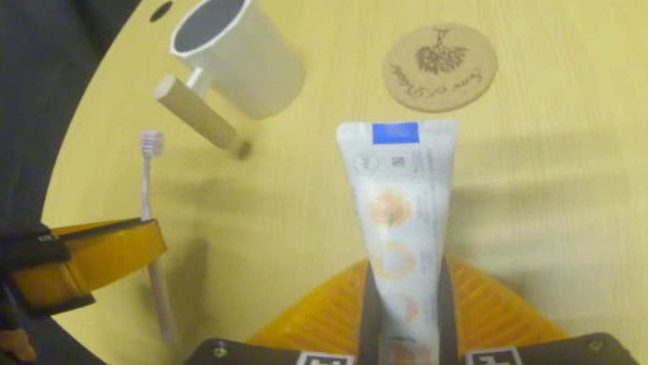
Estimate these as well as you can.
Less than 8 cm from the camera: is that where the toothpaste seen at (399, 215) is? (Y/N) N.
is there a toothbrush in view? Yes, on the left.
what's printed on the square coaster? It's round, with a tree design and lettering.
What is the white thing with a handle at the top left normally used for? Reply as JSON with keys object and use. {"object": "mug", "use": "holding drinks such as coffee or tea"}
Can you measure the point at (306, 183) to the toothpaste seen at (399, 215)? Approx. 14.1 cm.
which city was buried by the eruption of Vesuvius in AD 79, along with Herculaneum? Pompeii
